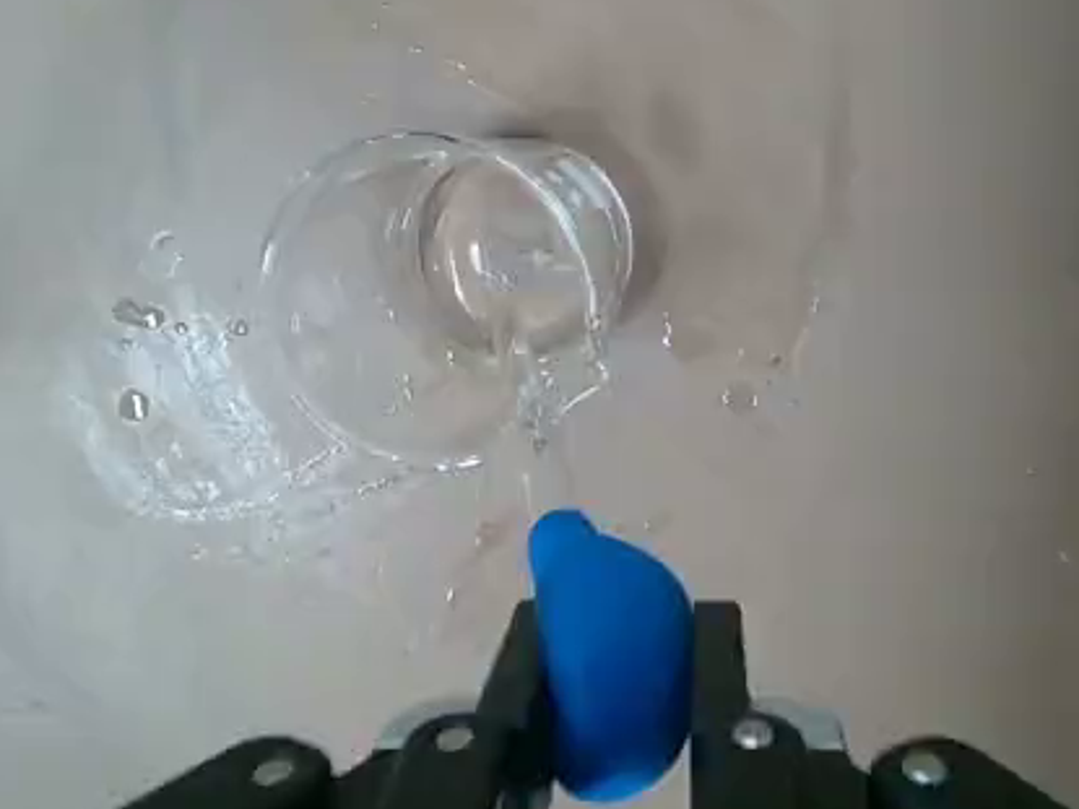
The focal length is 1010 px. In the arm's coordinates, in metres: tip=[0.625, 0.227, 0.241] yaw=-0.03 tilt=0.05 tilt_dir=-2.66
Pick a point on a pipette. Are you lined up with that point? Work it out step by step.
Pipette: at (609, 656)
Where the gripper would land: (632, 648)
Error right in the image ≈ 0.000 m
Error up in the image ≈ 0.011 m
Image right, in the arm's axes = (cos(yaw), sin(yaw)) = (cos(-0.03), sin(-0.03)) = (1.000, -0.030)
Image up, in the arm's axes = (-sin(yaw), cos(yaw)) = (0.030, 1.000)
Move = error right × image right + error up × image up = 0.000 × (1.000, -0.030) + 0.011 × (0.030, 1.000) = (0.000, 0.011) m
Goal = tip + move = (0.625, 0.227) + (0.000, 0.011) = (0.625, 0.238) m
Distance to move = √(0.000² + 0.011²) = 0.011 m
Lined up (within 0.02 m)? 0.011 < 0.02, so yes
